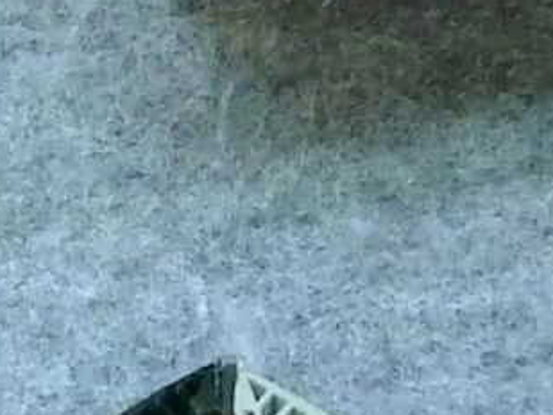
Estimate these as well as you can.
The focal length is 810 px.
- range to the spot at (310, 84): 144 millimetres
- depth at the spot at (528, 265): 134 millimetres
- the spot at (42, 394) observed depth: 136 millimetres
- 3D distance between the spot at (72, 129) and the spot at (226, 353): 49 millimetres
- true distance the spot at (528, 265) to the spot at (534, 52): 37 millimetres
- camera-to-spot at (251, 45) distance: 147 millimetres
